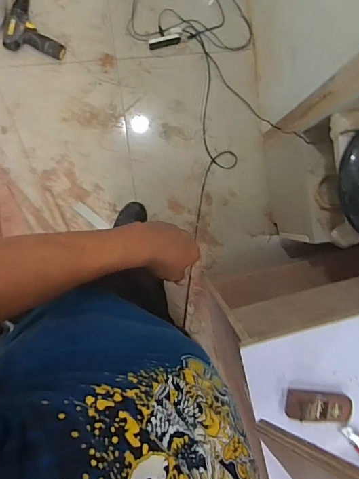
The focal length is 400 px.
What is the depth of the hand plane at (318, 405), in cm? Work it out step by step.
Endpoints: (284, 404), (352, 410)
Physical size ≈ 11.6 cm
Size in pixels = sqrt((352 - 284)^2 + (410 - 404)^2) = 68 px
Depth = focal length * physical size / size in pixels = 400 * 11.6 / 68 = 68.2 cm
